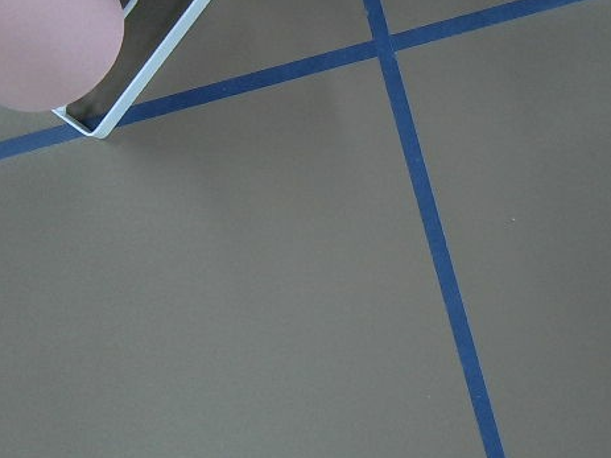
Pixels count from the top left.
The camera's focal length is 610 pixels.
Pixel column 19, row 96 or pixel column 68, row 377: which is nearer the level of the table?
Pixel column 68, row 377

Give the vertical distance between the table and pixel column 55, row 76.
Around 83 millimeters

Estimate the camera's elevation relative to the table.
Around 353 millimeters

